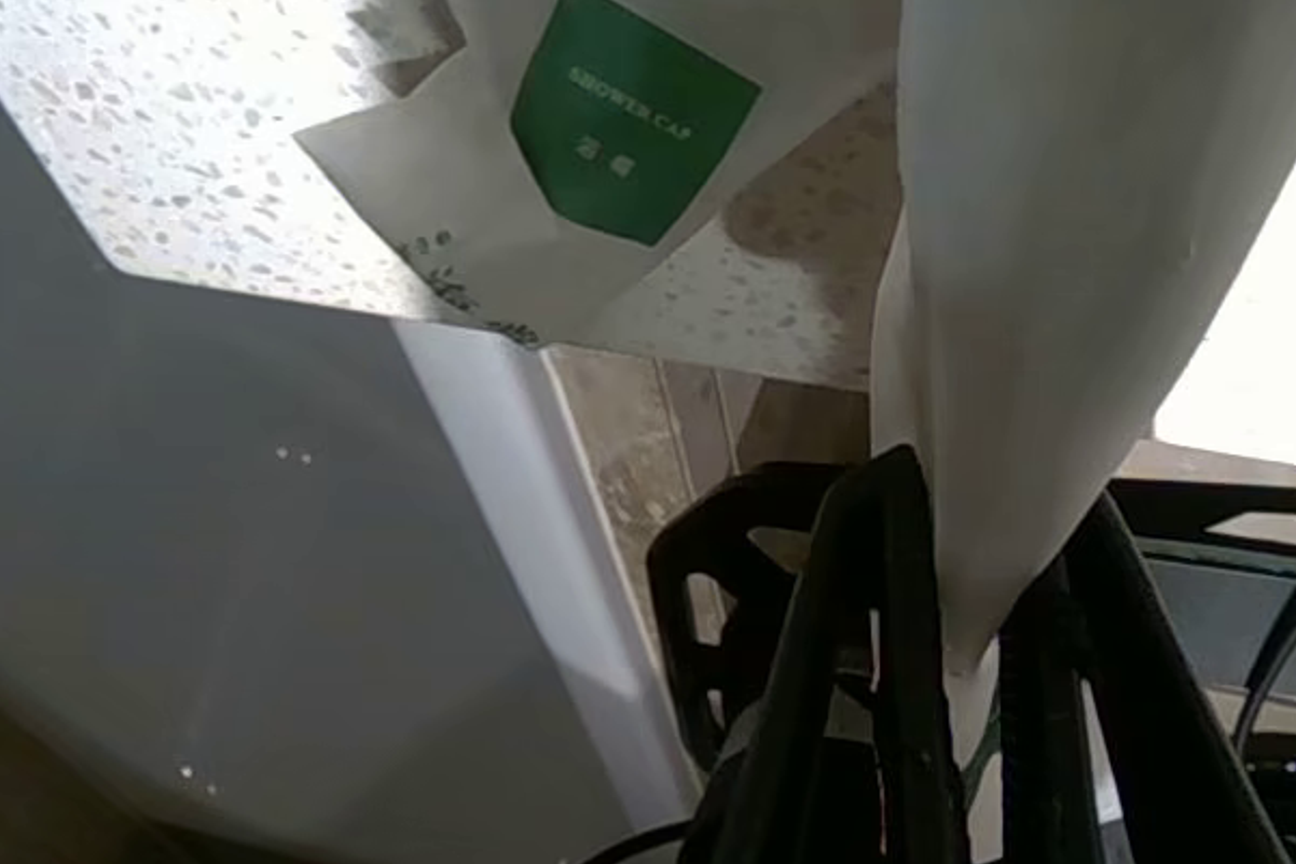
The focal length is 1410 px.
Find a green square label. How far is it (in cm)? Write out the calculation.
Location: (630, 108)
Opposite edges: (524, 72), (709, 178)
Size in the image = √((709 − 524)² + (178 − 72)²) = 213 px
Real size ≈ 2.8 cm
Depth = focal length × real size / size in the image = 1410 × 2.8 / 213 = 18.5 cm
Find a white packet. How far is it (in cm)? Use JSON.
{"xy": [678, 11], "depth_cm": 18.3}
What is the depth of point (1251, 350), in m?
0.240
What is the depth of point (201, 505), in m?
0.990
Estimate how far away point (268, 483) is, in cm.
94.0
